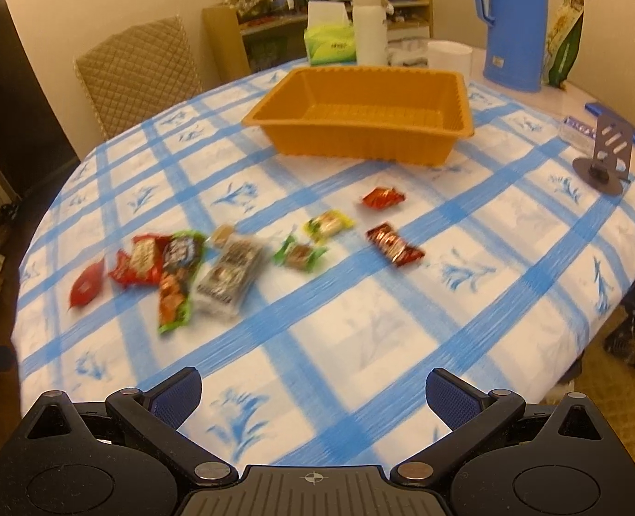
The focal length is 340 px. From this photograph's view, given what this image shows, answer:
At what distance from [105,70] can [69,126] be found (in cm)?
37.2

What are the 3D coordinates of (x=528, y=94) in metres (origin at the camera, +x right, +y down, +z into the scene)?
(0.425, -0.341, 0.551)

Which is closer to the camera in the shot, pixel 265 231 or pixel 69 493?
pixel 69 493

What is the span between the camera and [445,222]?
337mm

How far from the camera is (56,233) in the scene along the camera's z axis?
440mm

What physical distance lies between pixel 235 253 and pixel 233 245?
0.041ft

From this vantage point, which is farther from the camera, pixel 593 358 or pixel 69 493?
pixel 593 358

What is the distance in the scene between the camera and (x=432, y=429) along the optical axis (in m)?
0.21

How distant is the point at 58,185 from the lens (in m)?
2.23

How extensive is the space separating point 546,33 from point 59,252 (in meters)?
1.00

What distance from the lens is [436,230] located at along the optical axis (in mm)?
332

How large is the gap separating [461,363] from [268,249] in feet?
0.68

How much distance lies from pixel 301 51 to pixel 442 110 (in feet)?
4.16

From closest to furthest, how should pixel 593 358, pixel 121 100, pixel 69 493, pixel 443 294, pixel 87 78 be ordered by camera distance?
pixel 69 493
pixel 443 294
pixel 593 358
pixel 87 78
pixel 121 100

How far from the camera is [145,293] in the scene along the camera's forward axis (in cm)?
32.7

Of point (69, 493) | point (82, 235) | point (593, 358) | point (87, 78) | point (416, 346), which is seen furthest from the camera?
point (87, 78)

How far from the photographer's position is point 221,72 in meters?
1.33

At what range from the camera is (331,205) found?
1.227ft

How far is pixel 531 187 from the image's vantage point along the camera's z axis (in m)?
0.36

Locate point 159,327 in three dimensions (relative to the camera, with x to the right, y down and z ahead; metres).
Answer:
(-0.144, 0.061, 0.287)

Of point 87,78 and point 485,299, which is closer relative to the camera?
point 485,299

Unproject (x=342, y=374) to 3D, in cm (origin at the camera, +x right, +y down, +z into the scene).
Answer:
(1.9, 8.7, 24.9)

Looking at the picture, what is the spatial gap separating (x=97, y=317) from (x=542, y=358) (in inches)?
16.97
